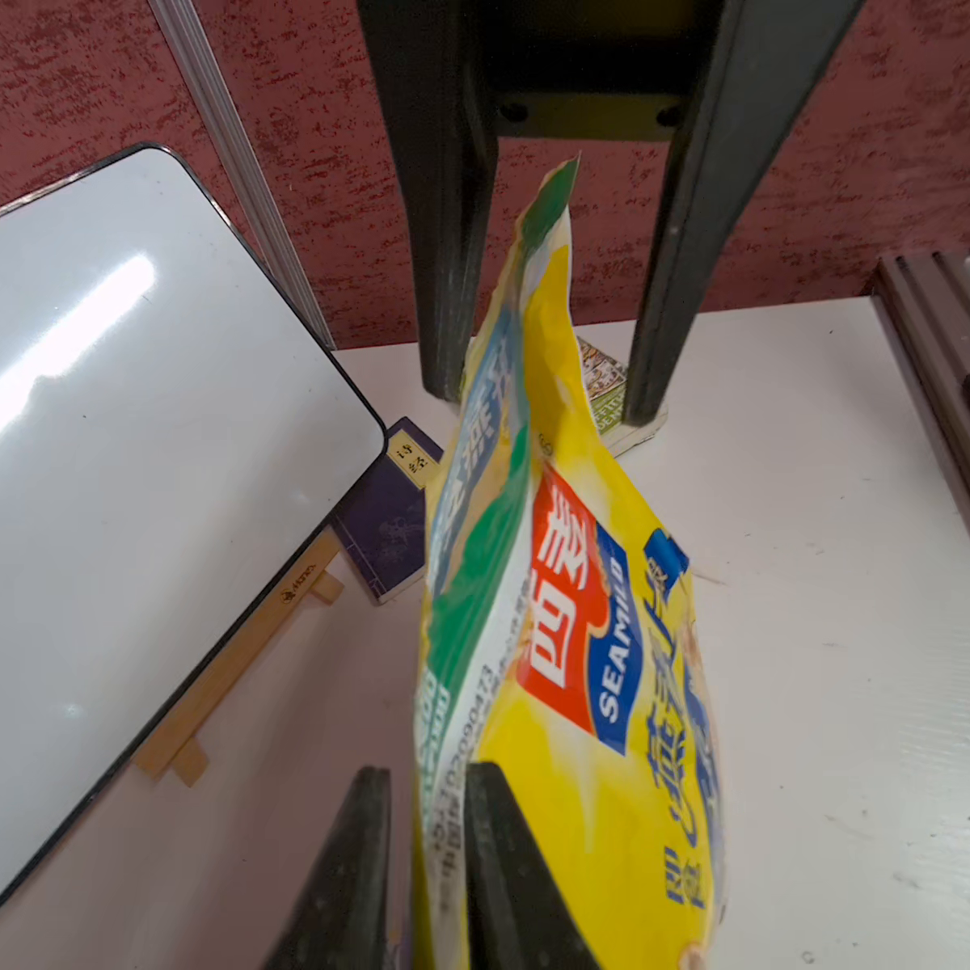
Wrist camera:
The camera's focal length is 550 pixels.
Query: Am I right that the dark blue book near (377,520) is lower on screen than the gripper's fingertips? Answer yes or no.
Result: no
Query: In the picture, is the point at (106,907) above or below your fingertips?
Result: below
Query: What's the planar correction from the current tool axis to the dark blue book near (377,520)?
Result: left by 4.7 cm / down by 17.1 cm
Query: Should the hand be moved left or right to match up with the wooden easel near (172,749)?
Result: left
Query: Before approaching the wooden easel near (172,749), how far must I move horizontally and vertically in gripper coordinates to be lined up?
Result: left by 16.7 cm / down by 21.8 cm
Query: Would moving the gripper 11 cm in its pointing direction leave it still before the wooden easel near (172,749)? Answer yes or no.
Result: yes
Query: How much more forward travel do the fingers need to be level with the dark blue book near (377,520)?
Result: roughly 37.3 cm
